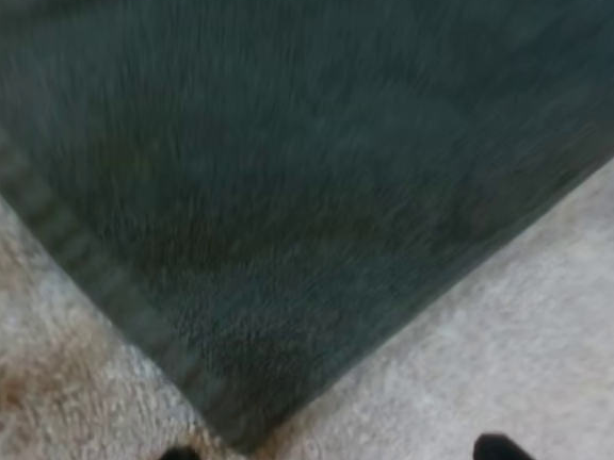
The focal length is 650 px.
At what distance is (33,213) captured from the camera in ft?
0.697

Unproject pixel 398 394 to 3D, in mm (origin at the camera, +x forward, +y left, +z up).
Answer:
(240, -34, -61)

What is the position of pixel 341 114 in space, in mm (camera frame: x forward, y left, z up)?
(150, -8, 27)

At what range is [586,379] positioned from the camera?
0.848 ft

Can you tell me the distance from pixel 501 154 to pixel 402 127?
2.6 cm

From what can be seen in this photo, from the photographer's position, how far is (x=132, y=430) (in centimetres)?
21.8

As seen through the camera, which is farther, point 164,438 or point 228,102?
point 164,438

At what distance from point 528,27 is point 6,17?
119mm

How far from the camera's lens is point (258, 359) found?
0.225 meters

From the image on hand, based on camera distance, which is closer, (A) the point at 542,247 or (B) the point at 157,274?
(B) the point at 157,274

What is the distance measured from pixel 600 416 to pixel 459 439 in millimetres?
61

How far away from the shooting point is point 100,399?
0.711 ft

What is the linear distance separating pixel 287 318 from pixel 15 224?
109mm

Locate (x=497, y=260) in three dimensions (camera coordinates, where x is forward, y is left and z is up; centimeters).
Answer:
(25.4, -7.4, -1.2)

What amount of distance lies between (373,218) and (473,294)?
0.381ft

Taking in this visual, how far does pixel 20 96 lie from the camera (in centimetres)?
13.3

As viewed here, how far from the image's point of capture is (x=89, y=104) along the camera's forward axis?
0.444 feet

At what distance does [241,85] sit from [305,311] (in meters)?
0.054

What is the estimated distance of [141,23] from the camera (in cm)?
14.0

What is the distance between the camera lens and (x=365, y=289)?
15.4 centimetres
